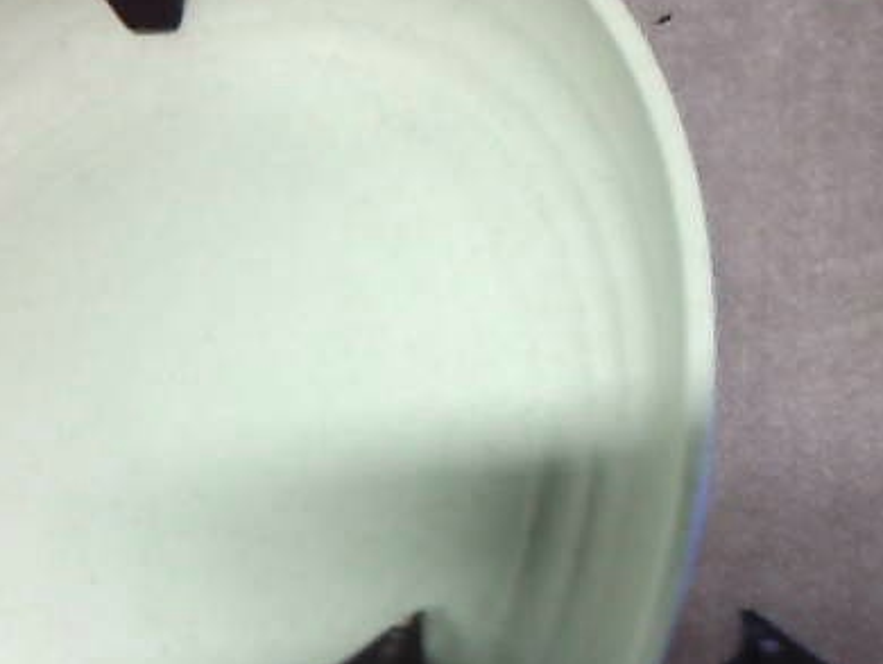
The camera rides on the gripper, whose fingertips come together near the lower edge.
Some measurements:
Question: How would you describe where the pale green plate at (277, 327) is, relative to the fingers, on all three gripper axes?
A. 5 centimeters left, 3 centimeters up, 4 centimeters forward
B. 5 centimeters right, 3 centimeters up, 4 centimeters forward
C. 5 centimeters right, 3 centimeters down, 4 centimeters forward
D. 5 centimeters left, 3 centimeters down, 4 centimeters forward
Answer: A. 5 centimeters left, 3 centimeters up, 4 centimeters forward

